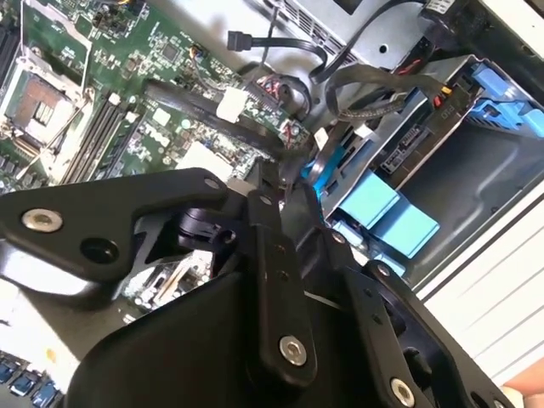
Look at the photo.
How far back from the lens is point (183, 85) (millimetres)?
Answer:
roughly 299 mm
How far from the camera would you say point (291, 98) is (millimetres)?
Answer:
roughly 305 mm
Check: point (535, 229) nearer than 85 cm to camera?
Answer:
yes
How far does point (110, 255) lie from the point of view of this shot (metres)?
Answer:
roughly 0.069 m
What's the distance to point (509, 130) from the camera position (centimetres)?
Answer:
roughly 21.0 cm
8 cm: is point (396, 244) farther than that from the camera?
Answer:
yes
